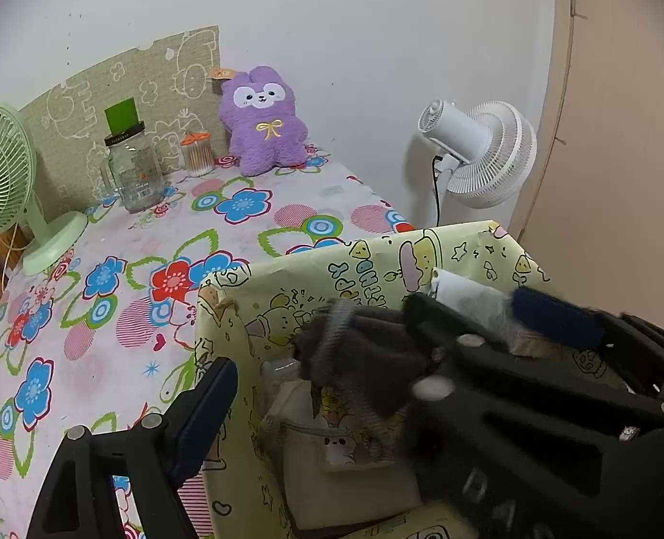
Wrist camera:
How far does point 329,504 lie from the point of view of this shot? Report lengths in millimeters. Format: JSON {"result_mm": 118}
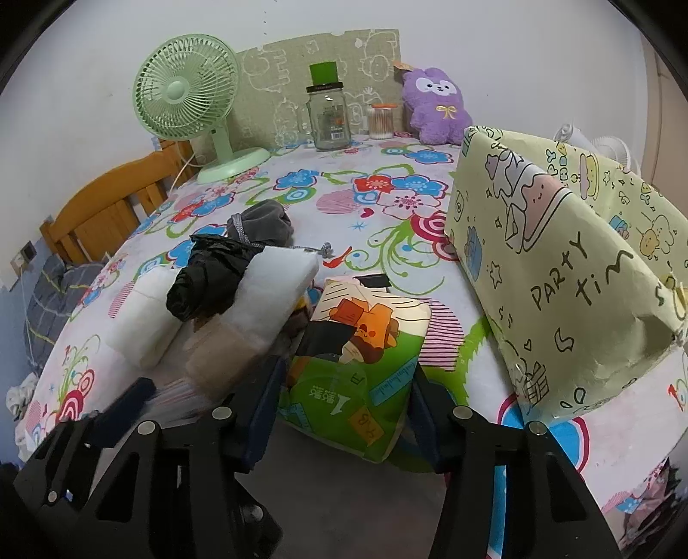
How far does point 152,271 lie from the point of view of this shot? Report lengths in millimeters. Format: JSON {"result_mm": 196}
